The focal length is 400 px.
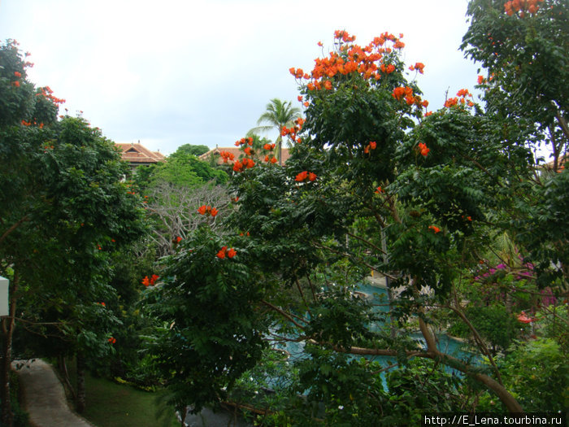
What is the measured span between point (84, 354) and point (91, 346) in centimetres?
93

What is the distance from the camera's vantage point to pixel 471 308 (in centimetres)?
626

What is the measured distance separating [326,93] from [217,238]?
2.08 metres

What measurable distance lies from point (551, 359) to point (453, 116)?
3.25 metres

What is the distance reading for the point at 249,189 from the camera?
4.54 metres

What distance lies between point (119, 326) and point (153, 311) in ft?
23.8

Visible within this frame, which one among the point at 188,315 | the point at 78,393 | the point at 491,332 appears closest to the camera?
the point at 188,315

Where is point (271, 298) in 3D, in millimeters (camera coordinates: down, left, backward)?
(943, 148, -4461)

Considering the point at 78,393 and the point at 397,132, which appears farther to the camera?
the point at 78,393

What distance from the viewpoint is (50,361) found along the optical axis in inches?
481

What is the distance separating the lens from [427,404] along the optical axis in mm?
4406

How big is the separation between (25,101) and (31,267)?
2614 millimetres

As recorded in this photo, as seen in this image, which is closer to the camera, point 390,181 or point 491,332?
point 390,181

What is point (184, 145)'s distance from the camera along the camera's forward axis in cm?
4691

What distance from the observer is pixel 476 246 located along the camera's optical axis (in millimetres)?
4488

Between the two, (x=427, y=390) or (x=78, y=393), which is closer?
(x=427, y=390)

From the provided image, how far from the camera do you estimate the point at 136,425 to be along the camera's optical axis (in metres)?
8.97

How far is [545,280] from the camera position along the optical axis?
360 centimetres

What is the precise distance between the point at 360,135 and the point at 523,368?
3.95m

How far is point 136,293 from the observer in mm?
11234

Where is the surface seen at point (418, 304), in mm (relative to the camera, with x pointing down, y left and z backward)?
(896, -1316, -3973)

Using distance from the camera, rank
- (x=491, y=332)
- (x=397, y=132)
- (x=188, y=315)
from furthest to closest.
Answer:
(x=491, y=332) > (x=397, y=132) > (x=188, y=315)

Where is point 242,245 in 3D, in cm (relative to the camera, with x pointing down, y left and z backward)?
(32, 42, -407)
